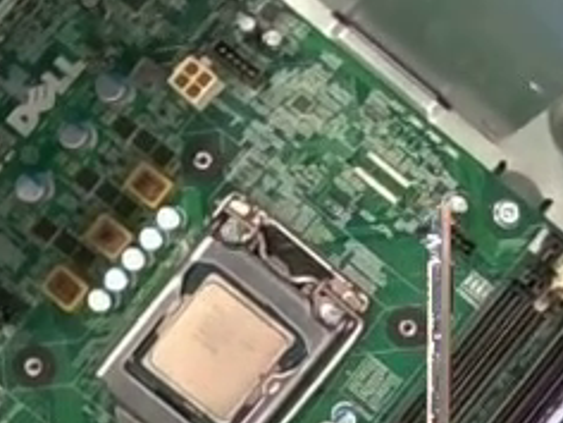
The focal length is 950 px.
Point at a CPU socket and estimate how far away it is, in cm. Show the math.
Pixel: (254, 321)
Endpoints: (161, 294), (301, 401)
Apparent span = √((301 - 161)² + (401 - 294)²) = 176 px
Actual span ≈ 4.9 cm
Depth = focal length · actual span / apparent span = 950 · 4.9 / 176 = 26.4 cm
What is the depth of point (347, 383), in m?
0.27
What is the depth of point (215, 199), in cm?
26.7
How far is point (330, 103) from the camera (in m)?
0.27
